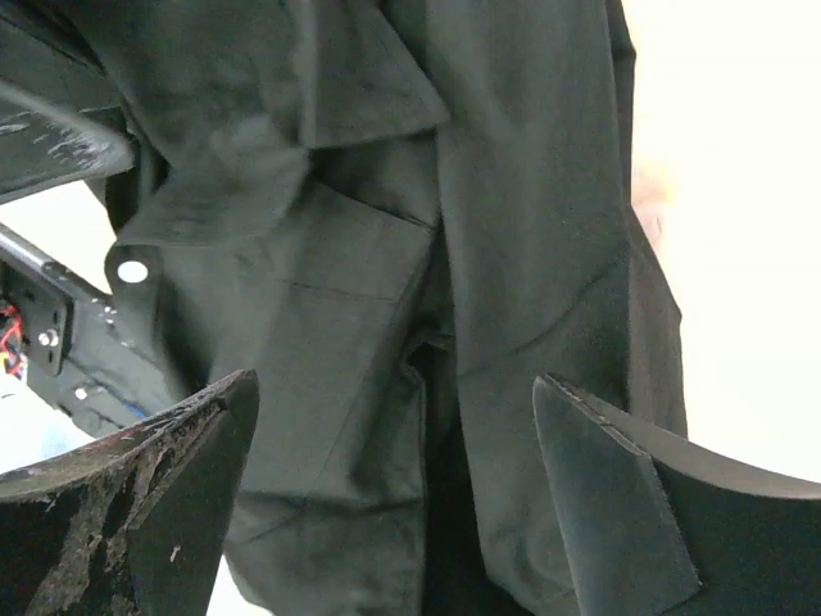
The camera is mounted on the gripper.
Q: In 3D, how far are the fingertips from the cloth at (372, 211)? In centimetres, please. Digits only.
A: 6.6
